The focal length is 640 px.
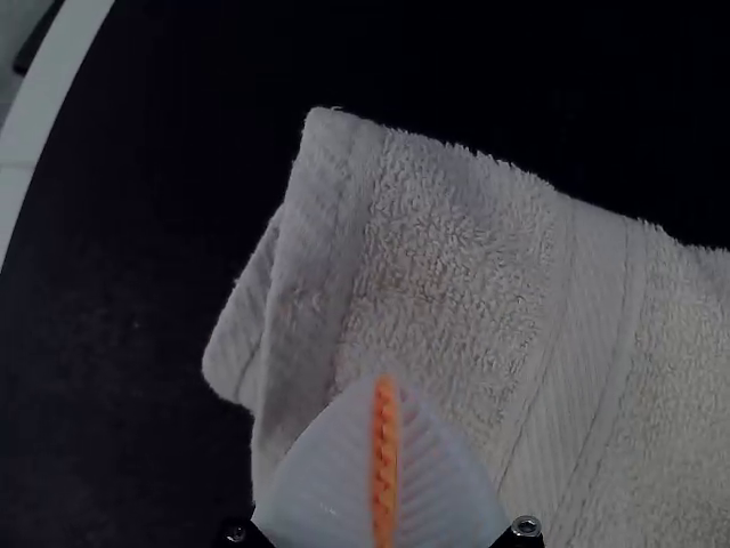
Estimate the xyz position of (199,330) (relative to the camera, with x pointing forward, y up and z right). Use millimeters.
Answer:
(275, -20, -78)

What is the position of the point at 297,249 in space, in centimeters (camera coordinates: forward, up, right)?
(14.1, 0.8, -1.7)

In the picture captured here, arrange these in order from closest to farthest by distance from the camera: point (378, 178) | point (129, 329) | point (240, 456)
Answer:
point (378, 178) → point (240, 456) → point (129, 329)

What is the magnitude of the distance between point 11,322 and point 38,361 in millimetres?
63

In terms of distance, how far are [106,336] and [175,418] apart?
77 millimetres

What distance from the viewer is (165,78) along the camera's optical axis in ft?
1.146

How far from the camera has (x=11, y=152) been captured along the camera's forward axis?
508mm

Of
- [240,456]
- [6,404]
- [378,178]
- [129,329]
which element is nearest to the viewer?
[378,178]

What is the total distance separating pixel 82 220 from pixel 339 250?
0.279 m

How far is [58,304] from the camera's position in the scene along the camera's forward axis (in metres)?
0.352

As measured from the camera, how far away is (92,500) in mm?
292

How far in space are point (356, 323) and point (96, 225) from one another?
26.1 cm

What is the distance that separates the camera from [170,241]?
0.990ft

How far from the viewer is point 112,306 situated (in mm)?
317

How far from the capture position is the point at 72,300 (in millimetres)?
342

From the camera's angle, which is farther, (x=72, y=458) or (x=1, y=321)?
(x=1, y=321)

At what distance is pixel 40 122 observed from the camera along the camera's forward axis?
1.582 ft

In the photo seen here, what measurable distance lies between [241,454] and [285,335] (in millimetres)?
119

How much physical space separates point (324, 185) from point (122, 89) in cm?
30.6

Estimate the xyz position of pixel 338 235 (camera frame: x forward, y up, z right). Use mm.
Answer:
(143, 11, -8)

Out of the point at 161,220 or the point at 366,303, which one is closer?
the point at 366,303

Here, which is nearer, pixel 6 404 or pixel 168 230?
pixel 168 230

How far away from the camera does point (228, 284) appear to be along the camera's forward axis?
0.890ft
